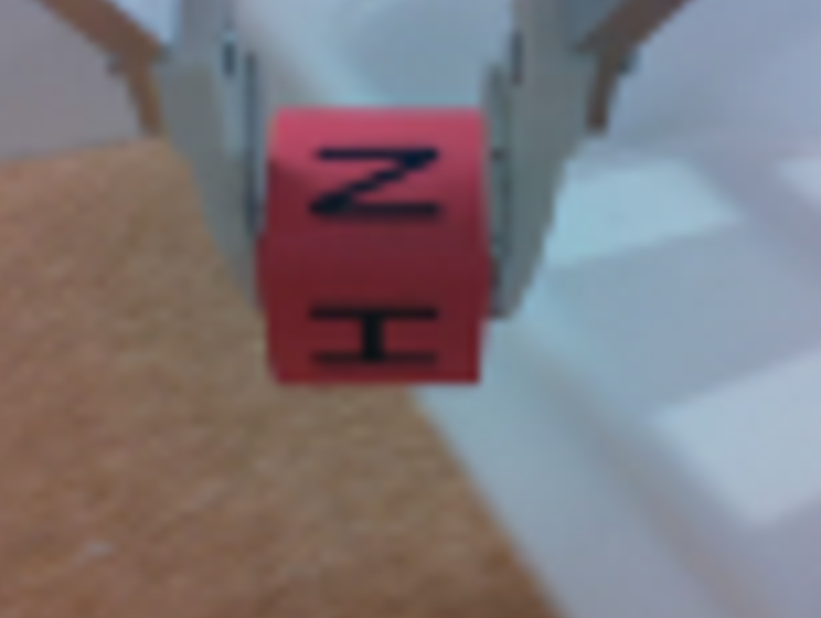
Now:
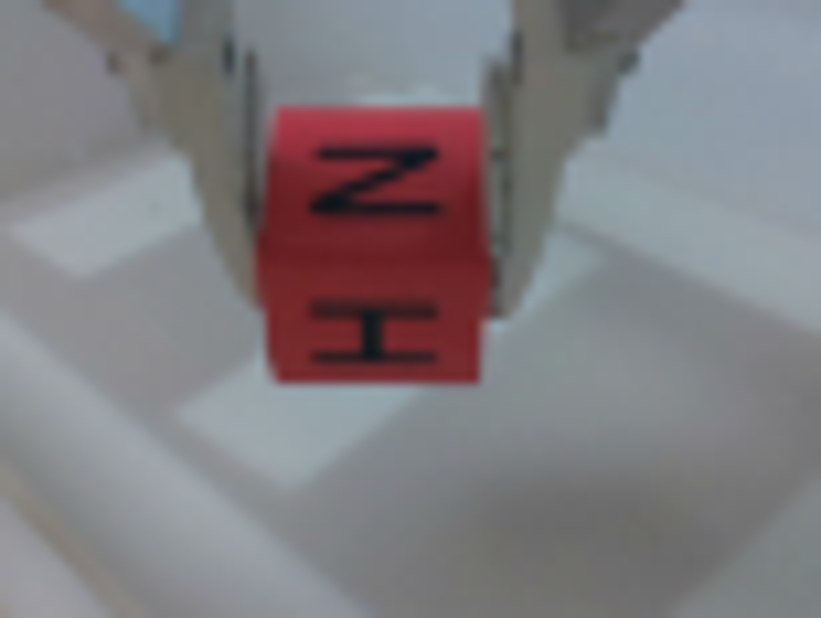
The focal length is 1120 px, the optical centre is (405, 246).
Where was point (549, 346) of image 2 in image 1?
out of view
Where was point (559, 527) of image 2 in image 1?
out of view
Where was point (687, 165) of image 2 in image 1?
out of view
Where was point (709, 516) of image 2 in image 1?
out of view
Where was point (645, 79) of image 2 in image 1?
out of view
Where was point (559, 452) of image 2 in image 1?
out of view
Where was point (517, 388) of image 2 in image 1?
out of view
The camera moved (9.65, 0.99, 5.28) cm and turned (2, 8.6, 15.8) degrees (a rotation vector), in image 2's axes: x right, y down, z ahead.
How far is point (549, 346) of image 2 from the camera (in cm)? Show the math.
In image 1: out of view, so can't triangulate
Depth by eye: about 33.4 cm
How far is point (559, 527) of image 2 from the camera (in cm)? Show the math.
In image 1: out of view, so can't triangulate
Depth by eye: about 27.6 cm
